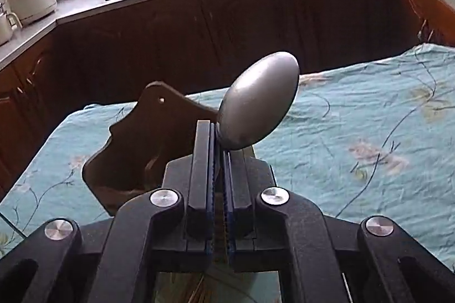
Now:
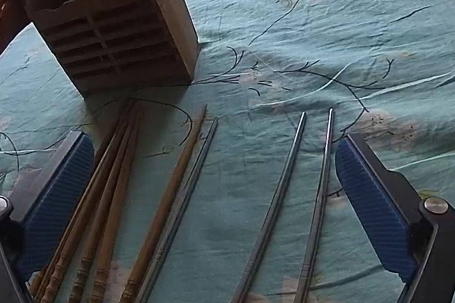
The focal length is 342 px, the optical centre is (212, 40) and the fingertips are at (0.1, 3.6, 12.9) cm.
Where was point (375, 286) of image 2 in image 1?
out of view
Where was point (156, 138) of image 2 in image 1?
out of view
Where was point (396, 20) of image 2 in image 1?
out of view
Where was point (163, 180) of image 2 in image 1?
out of view
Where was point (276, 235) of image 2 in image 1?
out of view
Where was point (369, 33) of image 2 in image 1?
[441, 231]
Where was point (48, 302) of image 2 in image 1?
out of view
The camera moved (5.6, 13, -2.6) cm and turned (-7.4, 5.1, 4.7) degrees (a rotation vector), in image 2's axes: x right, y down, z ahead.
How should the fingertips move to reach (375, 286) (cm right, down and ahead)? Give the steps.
In image 1: out of view, so can't triangulate
Depth by eye ≈ 12.1 cm
Right of the camera ≈ 8.0 cm
Down from the camera ≈ 12.1 cm
From the fingertips = (right, down, depth) − fingertips = (8.0, 12.1, 12.1) − (0.1, 3.6, 12.9) = (7.9, 8.5, -0.8) cm
Would the fingertips close on that exact spot? no
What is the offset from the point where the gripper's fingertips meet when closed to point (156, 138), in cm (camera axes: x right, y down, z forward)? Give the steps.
In image 1: out of view, so can't triangulate
Depth by eye ≈ 26.9 cm
Right of the camera ≈ -4.6 cm
Down from the camera ≈ 8.0 cm
From the fingertips = (right, down, depth) − fingertips = (-4.6, 8.0, 26.9) − (0.1, 3.6, 12.9) = (-4.7, 4.4, 14.0) cm
Would the fingertips close on that exact spot? no
